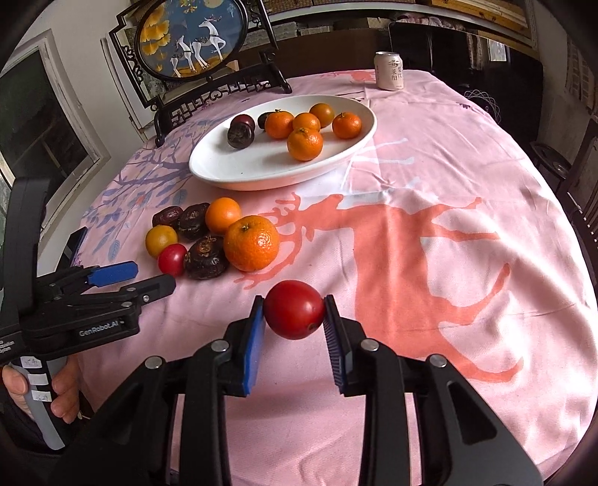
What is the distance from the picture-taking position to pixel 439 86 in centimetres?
37.0

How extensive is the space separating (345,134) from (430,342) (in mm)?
243

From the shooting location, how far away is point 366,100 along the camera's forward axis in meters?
0.338

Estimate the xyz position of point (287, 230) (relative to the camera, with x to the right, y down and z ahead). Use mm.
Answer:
(-7, -13, 205)

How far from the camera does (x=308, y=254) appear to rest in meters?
0.183

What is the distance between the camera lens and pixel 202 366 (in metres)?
0.064

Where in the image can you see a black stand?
(191,41)

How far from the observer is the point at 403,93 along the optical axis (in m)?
0.338

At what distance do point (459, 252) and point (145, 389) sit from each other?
0.657 feet

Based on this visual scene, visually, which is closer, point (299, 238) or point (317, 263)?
point (317, 263)

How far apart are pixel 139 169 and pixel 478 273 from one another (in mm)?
644

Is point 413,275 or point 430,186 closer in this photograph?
point 413,275

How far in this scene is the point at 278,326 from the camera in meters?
0.106

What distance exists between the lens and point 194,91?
482mm

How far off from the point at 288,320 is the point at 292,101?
376 mm

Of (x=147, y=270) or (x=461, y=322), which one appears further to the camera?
(x=147, y=270)

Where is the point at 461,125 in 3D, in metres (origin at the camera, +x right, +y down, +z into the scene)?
(0.253, -0.183, 0.249)

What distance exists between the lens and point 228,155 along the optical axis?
309 mm
